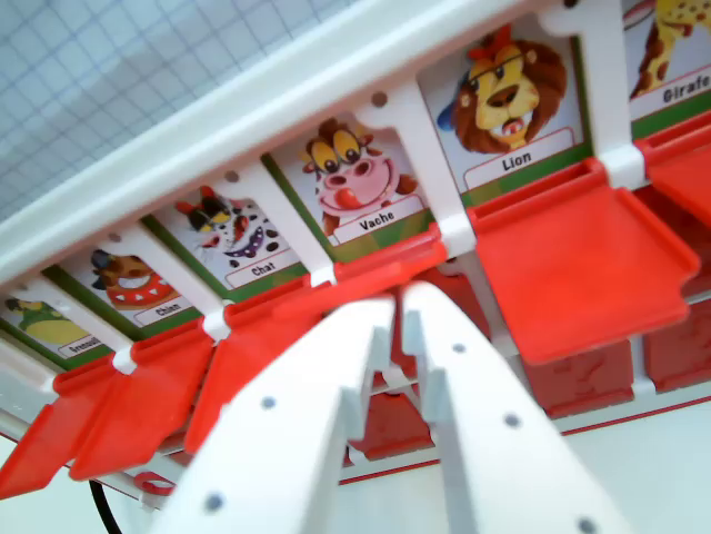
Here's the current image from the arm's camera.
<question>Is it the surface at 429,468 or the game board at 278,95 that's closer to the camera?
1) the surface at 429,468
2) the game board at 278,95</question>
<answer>2)</answer>
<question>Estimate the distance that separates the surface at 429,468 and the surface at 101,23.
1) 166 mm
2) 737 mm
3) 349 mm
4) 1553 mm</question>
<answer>1)</answer>
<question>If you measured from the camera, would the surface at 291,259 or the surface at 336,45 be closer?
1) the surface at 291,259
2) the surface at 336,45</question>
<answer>2)</answer>
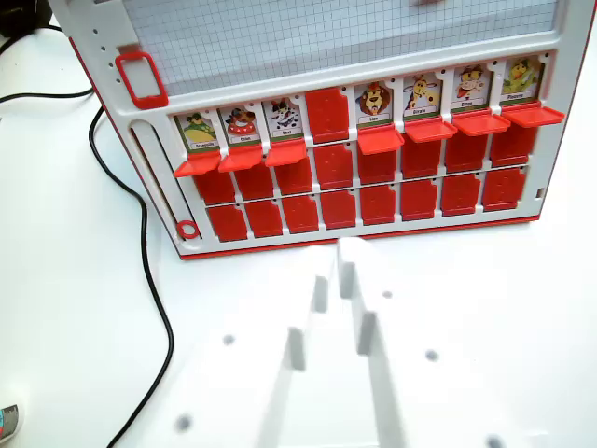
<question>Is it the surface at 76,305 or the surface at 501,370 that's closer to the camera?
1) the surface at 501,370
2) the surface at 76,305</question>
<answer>1)</answer>
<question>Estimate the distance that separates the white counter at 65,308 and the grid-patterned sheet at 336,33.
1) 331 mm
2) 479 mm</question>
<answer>1)</answer>
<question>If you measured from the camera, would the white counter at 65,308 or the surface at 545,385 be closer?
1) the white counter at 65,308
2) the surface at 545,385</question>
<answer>2)</answer>
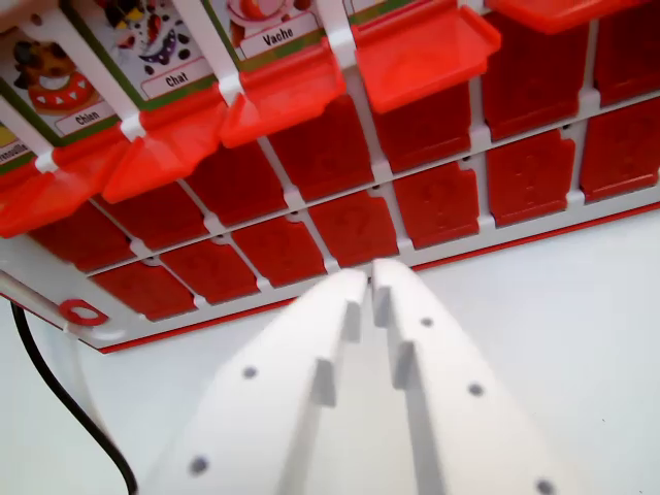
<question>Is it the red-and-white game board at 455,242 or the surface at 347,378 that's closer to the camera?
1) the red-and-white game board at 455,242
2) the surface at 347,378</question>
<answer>1)</answer>
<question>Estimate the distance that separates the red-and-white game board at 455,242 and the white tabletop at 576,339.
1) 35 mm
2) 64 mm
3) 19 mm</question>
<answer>2)</answer>
